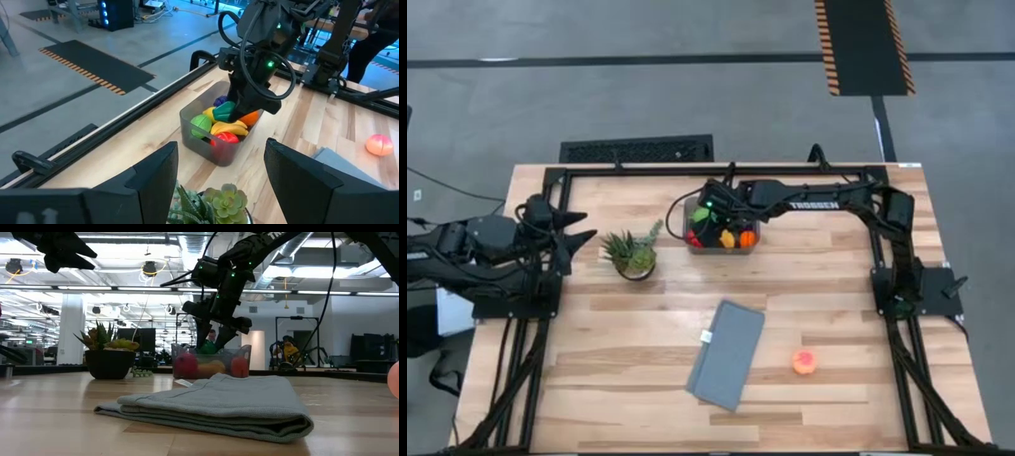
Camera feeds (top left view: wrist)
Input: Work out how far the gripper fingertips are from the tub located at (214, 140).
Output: Looks like 26.7 cm.
